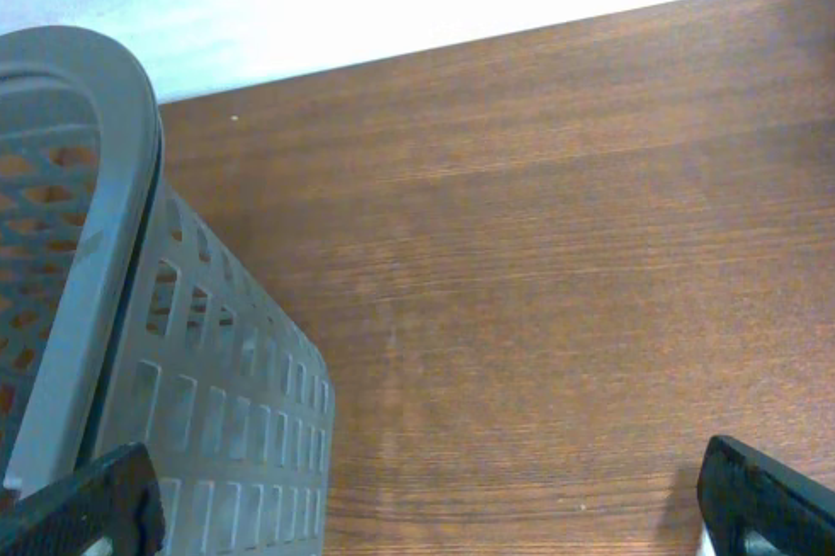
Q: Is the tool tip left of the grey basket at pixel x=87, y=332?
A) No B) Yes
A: A
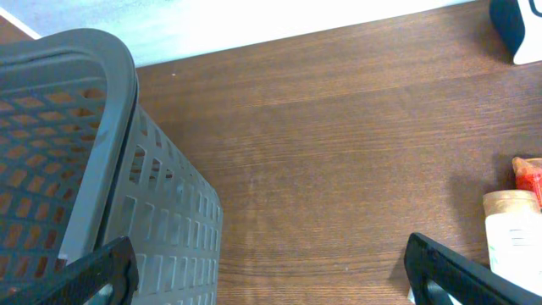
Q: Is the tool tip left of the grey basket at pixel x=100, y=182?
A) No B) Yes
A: A
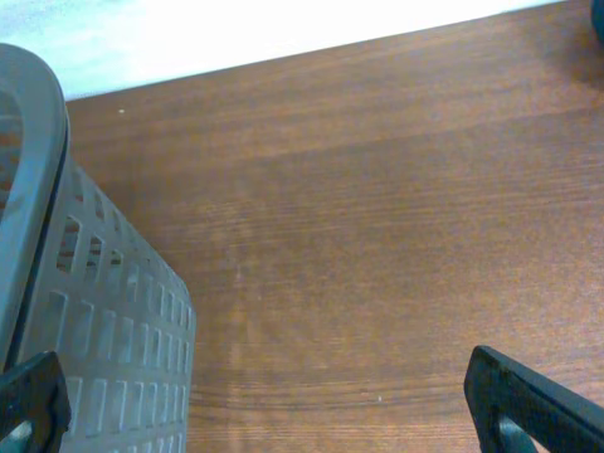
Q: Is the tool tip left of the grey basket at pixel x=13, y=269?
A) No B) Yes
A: A
